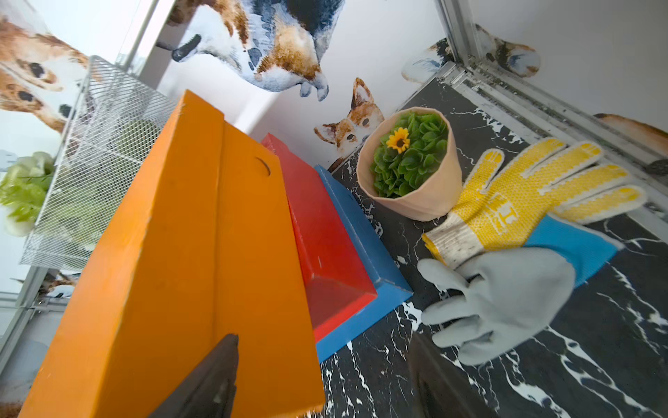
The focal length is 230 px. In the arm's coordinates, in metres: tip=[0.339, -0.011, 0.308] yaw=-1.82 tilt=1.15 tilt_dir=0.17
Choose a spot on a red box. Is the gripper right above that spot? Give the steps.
Red box: at (337, 282)
Where the gripper would land: (485, 354)
Error right in the picture: about -0.068 m
Error up in the picture: about 0.053 m
Picture right, in the arm's axes = (cos(yaw), sin(yaw)) = (cos(-1.82), sin(-1.82)) = (-0.247, -0.969)
Picture up, in the arm's axes = (-sin(yaw), cos(yaw)) = (0.969, -0.247)
Move = error right * picture right + error up * picture up = -0.068 * (-0.247, -0.969) + 0.053 * (0.969, -0.247) = (0.068, 0.053) m
Goal = tip + move = (0.339, -0.011) + (0.068, 0.053) = (0.407, 0.042) m
Distance to move = sqrt(0.068^2 + 0.053^2) = 0.086 m
Lined up (within 0.02 m)? 0.086 >= 0.02, so no
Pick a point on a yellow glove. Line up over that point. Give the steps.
Yellow glove: at (543, 182)
Where the gripper would land: (485, 354)
Error right in the picture: about 0.116 m
Error up in the picture: about 0.177 m
Picture right, in the arm's axes = (cos(yaw), sin(yaw)) = (cos(-1.82), sin(-1.82)) = (-0.247, -0.969)
Picture up, in the arm's axes = (-sin(yaw), cos(yaw)) = (0.969, -0.247)
Move = error right * picture right + error up * picture up = 0.116 * (-0.247, -0.969) + 0.177 * (0.969, -0.247) = (0.143, -0.156) m
Goal = tip + move = (0.339, -0.011) + (0.143, -0.156) = (0.482, -0.167) m
Distance to move = sqrt(0.143^2 + (-0.156)^2) = 0.212 m
Already lined up (within 0.02 m)? 0.212 >= 0.02, so no
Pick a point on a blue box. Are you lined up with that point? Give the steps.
Blue box: at (390, 285)
Where the gripper would land: (485, 354)
Error right in the picture: about -0.073 m
Error up in the picture: about 0.073 m
Picture right, in the arm's axes = (cos(yaw), sin(yaw)) = (cos(-1.82), sin(-1.82)) = (-0.247, -0.969)
Picture up, in the arm's axes = (-sin(yaw), cos(yaw)) = (0.969, -0.247)
Move = error right * picture right + error up * picture up = -0.073 * (-0.247, -0.969) + 0.073 * (0.969, -0.247) = (0.089, 0.053) m
Goal = tip + move = (0.339, -0.011) + (0.089, 0.053) = (0.428, 0.042) m
Distance to move = sqrt(0.089^2 + 0.053^2) = 0.104 m
Lined up (within 0.02 m)? 0.104 >= 0.02, so no
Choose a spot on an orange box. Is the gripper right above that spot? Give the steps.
Orange box: at (191, 275)
Where the gripper would land: (485, 354)
Error right in the picture: about -0.062 m
Error up in the picture: about 0.030 m
Picture right, in the arm's axes = (cos(yaw), sin(yaw)) = (cos(-1.82), sin(-1.82)) = (-0.247, -0.969)
Picture up, in the arm's axes = (-sin(yaw), cos(yaw)) = (0.969, -0.247)
Move = error right * picture right + error up * picture up = -0.062 * (-0.247, -0.969) + 0.030 * (0.969, -0.247) = (0.044, 0.053) m
Goal = tip + move = (0.339, -0.011) + (0.044, 0.053) = (0.383, 0.042) m
Distance to move = sqrt(0.044^2 + 0.053^2) = 0.069 m
Lined up (within 0.02 m)? 0.069 >= 0.02, so no
